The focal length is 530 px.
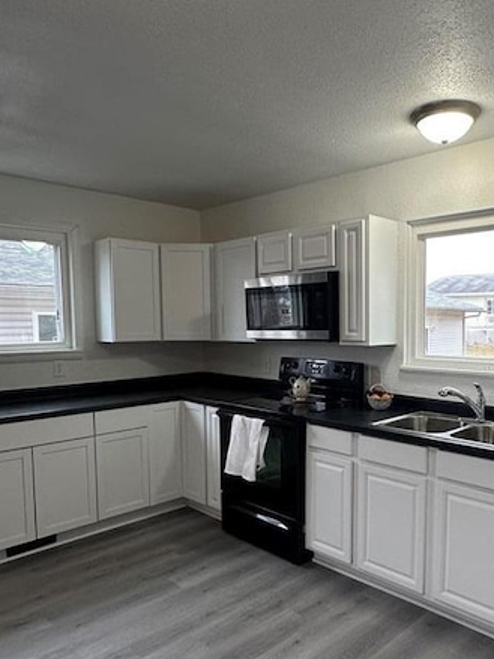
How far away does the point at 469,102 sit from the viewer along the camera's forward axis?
8.20 ft

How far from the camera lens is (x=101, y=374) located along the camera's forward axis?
4.48 m

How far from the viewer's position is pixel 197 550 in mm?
3417

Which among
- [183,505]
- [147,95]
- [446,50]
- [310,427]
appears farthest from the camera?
[183,505]

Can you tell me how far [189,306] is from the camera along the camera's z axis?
4.55 metres

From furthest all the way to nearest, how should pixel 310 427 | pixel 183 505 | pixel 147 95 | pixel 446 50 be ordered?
1. pixel 183 505
2. pixel 310 427
3. pixel 147 95
4. pixel 446 50

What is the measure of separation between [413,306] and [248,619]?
209 centimetres

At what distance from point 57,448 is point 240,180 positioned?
2.25 m

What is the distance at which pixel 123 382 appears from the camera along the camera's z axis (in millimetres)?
4579

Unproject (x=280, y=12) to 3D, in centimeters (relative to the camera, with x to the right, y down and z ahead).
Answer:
(13, -108, 190)

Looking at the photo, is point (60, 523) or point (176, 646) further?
point (60, 523)

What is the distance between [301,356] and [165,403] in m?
1.08

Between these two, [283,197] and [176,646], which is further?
[283,197]

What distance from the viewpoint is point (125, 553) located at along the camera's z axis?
11.3 feet

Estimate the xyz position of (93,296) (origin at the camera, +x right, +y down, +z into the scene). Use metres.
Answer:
(-1.17, -0.24, 4.43)

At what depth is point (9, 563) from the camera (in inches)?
134

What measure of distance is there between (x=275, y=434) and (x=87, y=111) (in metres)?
2.02

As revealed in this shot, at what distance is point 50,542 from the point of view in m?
3.58

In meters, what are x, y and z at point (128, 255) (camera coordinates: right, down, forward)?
(-0.88, -0.55, 4.33)

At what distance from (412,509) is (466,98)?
2.02m

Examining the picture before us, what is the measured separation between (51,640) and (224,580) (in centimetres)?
90

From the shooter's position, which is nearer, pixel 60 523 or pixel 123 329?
pixel 60 523

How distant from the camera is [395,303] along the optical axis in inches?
134
